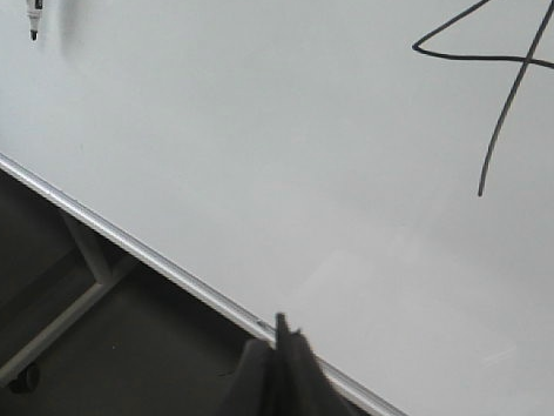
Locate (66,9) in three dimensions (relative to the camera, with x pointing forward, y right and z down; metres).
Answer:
(0.549, -0.198, -0.185)

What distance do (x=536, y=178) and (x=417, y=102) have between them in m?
0.088

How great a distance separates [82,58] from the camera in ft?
1.810

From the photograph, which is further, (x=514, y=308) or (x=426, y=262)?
(x=426, y=262)

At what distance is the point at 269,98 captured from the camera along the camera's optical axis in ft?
1.464

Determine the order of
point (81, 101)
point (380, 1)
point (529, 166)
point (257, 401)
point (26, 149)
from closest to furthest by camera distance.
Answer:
1. point (257, 401)
2. point (529, 166)
3. point (380, 1)
4. point (81, 101)
5. point (26, 149)

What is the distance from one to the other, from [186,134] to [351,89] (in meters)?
0.162

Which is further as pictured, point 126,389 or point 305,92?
point 126,389

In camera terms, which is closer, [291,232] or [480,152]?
[480,152]

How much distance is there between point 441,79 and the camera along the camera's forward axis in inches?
14.63

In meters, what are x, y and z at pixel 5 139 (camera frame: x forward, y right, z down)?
(0.656, -0.307, -0.077)

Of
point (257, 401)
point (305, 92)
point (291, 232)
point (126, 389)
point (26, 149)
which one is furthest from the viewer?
point (126, 389)

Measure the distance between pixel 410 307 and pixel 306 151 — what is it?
0.451 ft

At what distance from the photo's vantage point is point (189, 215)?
20.46 inches

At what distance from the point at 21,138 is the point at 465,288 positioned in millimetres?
493

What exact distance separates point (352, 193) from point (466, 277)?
98 mm

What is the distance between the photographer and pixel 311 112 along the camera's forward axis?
42.8 centimetres

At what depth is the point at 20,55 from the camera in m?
0.604

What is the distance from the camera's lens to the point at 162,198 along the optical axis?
1.756ft

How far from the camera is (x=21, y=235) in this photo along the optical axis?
46.89 inches

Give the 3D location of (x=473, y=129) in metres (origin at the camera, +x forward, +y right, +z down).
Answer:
(0.367, 0.123, -0.049)

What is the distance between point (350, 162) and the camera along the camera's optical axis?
41.9 cm

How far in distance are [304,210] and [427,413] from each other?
0.575 feet
